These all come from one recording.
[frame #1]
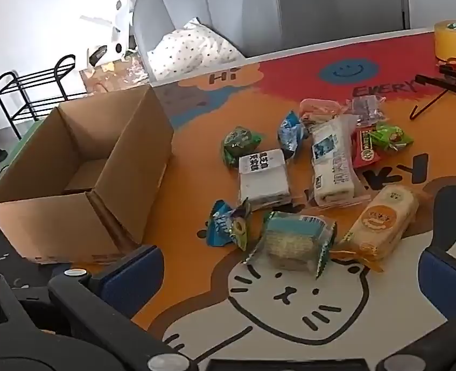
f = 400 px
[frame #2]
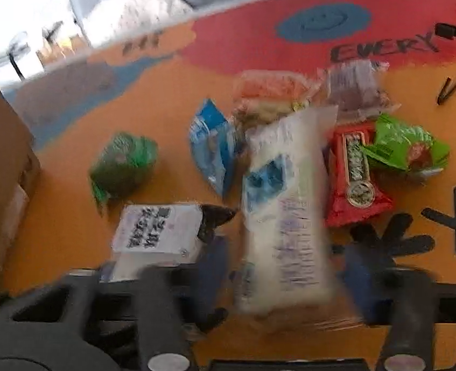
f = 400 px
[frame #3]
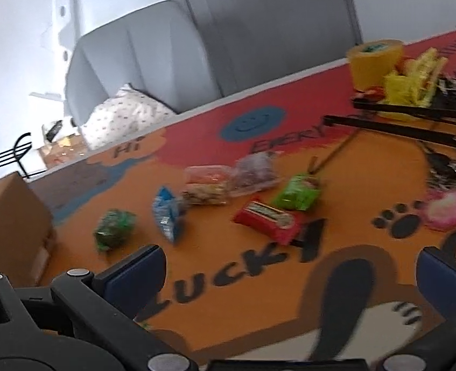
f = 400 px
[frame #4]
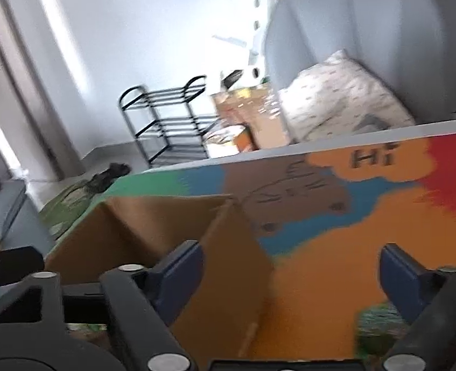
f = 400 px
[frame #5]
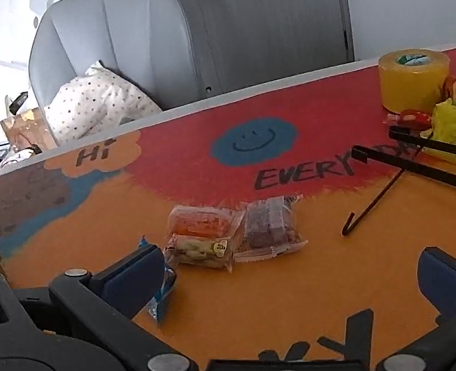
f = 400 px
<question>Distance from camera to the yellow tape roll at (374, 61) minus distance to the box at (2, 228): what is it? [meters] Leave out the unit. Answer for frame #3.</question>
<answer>0.099</answer>
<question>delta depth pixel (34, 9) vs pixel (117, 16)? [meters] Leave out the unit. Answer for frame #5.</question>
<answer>0.630</answer>
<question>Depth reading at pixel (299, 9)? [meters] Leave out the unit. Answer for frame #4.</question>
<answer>0.990</answer>
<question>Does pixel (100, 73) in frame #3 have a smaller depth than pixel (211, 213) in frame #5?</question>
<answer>No.</answer>
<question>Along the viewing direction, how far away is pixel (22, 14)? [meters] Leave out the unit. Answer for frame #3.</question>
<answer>1.890</answer>
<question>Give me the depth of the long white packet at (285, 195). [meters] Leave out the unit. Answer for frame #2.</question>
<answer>0.190</answer>
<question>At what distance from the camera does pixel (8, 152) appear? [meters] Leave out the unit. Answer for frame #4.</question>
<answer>3.444</answer>
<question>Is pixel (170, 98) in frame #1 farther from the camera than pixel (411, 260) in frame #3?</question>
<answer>Yes.</answer>
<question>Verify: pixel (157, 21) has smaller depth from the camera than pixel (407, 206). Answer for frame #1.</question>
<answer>No.</answer>
